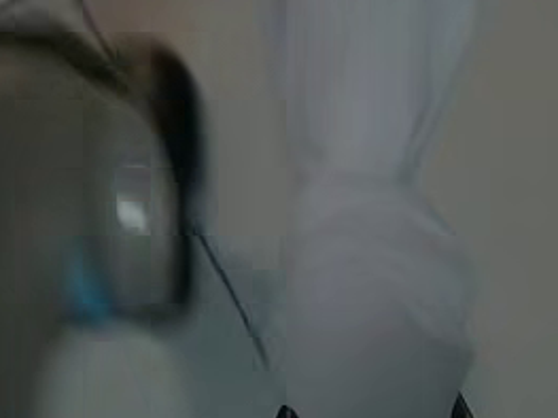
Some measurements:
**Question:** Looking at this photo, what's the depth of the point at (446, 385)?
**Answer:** Close to 0.083 m.

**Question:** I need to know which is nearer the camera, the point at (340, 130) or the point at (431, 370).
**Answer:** That's the point at (431, 370).

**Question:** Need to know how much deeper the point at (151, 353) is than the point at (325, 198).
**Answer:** 0.559 m.

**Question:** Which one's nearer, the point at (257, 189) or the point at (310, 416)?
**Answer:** The point at (310, 416), it seems.

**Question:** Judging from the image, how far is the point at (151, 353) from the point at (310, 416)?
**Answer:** ~0.590 m

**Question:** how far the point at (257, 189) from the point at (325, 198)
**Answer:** Looks like 0.550 m.

